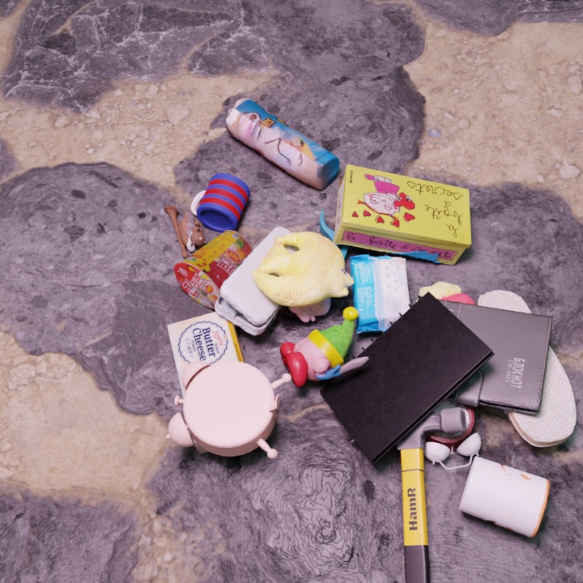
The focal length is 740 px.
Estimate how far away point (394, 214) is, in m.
1.215
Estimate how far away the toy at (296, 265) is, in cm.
119.1
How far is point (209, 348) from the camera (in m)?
1.129
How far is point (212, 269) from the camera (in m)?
1.194
